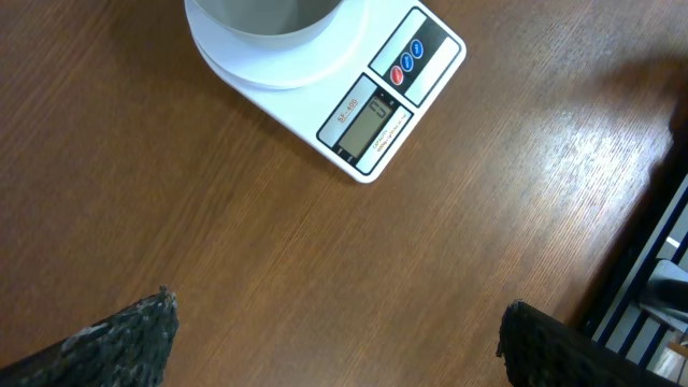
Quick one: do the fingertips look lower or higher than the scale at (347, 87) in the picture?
In the picture, the fingertips appear lower than the scale at (347, 87).
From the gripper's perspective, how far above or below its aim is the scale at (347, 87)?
Should be 1.0 inches up.
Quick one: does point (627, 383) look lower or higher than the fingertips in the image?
Point (627, 383) is lower in the image.
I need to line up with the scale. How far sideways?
Maybe 0.1 inches right.
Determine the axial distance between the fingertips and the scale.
8.9 inches in the pointing direction.
